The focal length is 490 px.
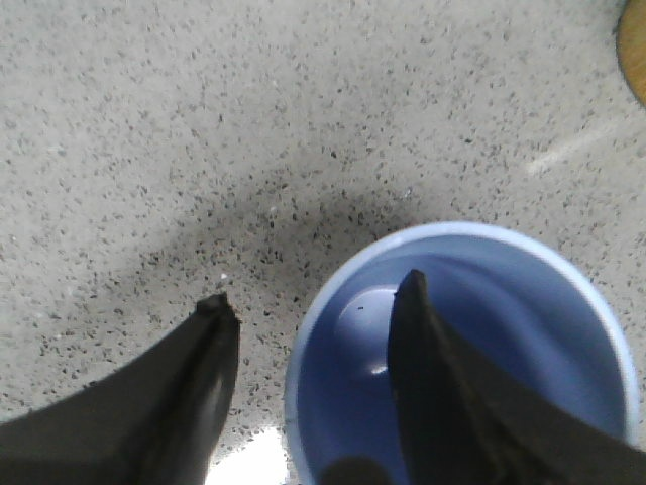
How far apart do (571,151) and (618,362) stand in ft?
0.457

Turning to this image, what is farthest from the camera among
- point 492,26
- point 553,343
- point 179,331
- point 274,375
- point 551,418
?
point 492,26

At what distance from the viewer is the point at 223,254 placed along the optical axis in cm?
21.6

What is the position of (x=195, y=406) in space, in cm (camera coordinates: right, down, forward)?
(-2.2, 3.2, 8.6)

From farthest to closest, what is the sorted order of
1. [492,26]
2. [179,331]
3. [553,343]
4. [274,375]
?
[492,26] > [274,375] > [553,343] > [179,331]

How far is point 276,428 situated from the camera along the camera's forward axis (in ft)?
0.676

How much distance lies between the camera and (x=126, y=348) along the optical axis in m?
0.209

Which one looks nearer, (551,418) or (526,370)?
(551,418)

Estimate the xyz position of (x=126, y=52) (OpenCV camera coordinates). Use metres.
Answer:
(-0.090, -0.076, 0.227)

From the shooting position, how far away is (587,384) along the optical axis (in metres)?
0.119

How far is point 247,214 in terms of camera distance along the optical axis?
21.8cm

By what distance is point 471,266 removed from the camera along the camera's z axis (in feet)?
0.464

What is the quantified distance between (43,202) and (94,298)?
48mm

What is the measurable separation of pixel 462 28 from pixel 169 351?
8.01 inches

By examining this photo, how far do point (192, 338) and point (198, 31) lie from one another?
0.176 meters

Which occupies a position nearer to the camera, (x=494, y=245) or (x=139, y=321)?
(x=494, y=245)

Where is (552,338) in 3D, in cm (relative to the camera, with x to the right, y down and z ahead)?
(5.9, 3.1, 12.9)

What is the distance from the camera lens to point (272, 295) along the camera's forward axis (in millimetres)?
213

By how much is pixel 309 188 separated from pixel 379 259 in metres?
0.099

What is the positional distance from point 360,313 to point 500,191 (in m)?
0.083

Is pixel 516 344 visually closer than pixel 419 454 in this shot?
No

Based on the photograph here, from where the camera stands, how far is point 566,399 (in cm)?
12.6

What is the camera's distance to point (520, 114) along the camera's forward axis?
227mm
